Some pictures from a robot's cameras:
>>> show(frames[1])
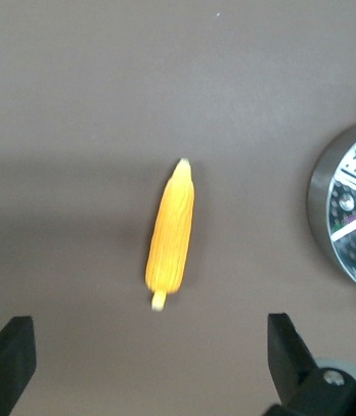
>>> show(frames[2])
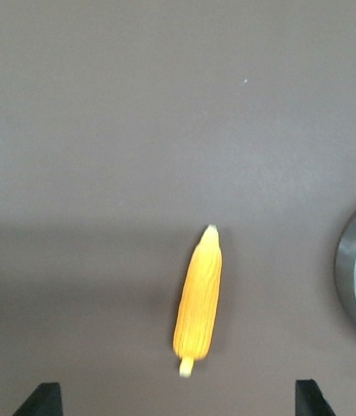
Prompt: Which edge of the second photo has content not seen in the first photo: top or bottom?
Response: Top

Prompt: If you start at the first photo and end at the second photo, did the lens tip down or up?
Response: Up

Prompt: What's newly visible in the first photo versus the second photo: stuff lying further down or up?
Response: Down

